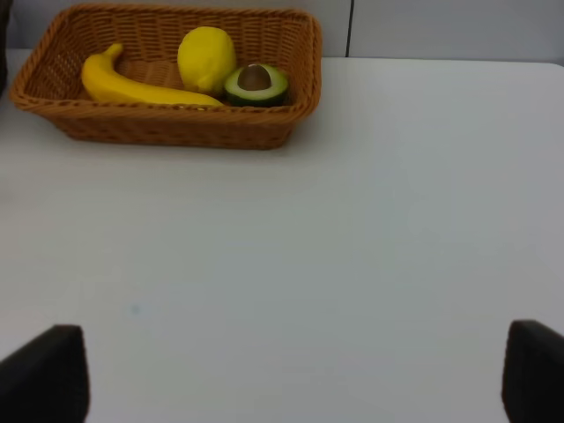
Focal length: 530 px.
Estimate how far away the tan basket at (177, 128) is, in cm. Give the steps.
True size ≈ 29.2 cm
Opposite edges: (19, 70), (320, 81)
Size in pixels = √((320 − 19)² + (81 − 70)²) = 301 px
Depth = focal length × true size / size in pixels = 530 × 29.2 / 301 = 51.4 cm
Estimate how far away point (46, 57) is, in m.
0.55
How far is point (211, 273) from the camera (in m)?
0.45
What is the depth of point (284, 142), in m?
0.54
